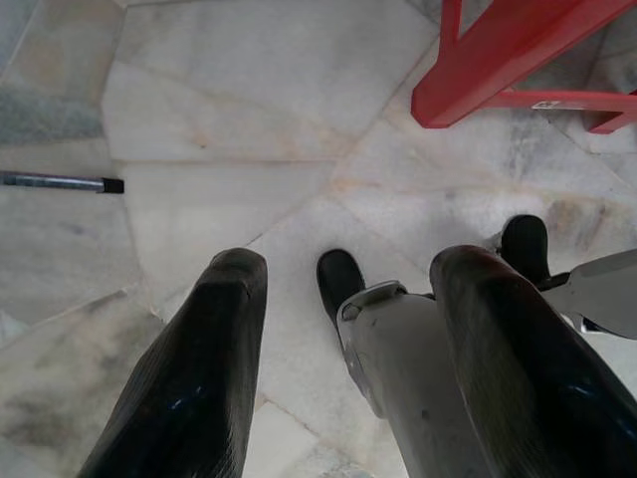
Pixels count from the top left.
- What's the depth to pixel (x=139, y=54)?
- 614 millimetres.
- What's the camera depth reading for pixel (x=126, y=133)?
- 619 millimetres.
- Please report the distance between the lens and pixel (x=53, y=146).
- 614 millimetres.
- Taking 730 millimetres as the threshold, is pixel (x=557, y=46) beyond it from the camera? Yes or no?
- No.
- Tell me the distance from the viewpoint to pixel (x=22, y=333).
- 625 millimetres.
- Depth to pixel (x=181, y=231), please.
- 629 millimetres.
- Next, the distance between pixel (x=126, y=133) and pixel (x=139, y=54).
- 122 millimetres.
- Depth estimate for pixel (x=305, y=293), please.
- 643 millimetres.
